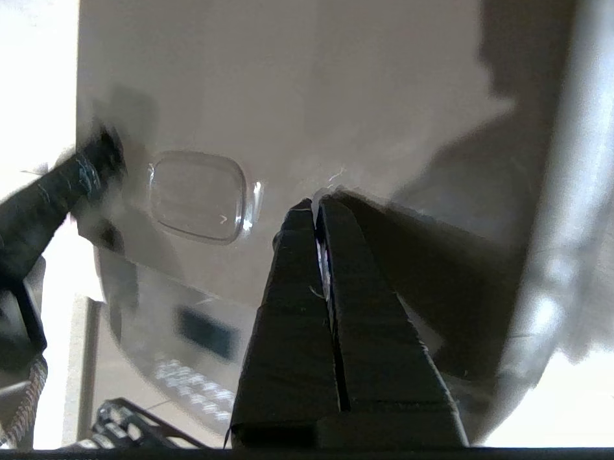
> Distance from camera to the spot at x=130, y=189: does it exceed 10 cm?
yep
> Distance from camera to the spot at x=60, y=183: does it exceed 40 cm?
nope
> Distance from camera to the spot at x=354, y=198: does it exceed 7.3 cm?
yep
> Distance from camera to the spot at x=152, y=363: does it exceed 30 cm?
nope
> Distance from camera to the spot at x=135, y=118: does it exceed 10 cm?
yep
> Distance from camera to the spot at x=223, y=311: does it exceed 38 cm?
nope
